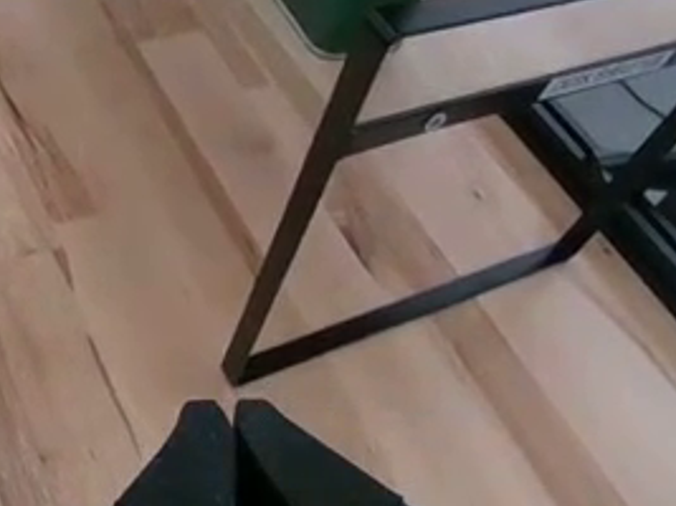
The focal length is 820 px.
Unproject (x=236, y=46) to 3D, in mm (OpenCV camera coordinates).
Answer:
(-59, -118, 478)

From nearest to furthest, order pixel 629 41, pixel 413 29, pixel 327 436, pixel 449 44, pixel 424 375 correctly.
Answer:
1. pixel 413 29
2. pixel 449 44
3. pixel 629 41
4. pixel 327 436
5. pixel 424 375

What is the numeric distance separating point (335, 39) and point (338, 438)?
0.556 ft

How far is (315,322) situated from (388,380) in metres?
0.041

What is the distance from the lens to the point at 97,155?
1.297 ft

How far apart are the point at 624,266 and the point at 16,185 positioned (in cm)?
31.1

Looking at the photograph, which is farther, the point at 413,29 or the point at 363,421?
the point at 363,421

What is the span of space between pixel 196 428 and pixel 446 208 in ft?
1.204

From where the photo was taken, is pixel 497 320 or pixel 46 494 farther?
pixel 497 320

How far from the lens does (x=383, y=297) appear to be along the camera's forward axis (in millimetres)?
400

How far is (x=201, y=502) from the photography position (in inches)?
2.87

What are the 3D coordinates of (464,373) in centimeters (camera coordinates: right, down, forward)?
(5.5, 5.4, 38.8)

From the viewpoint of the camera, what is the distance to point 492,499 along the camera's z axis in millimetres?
352

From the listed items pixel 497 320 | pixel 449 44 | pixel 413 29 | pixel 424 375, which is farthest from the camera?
pixel 497 320

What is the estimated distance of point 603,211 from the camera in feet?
1.457

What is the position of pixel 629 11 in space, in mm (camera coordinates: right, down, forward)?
(97, -82, 314)

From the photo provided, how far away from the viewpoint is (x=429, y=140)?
0.479 metres

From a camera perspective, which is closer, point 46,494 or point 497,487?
point 46,494

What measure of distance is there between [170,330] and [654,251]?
0.831 ft

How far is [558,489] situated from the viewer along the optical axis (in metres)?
0.367

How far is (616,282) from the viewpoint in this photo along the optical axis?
18.00 inches

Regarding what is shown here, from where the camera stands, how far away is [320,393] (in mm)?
355

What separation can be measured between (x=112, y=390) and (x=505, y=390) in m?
0.176
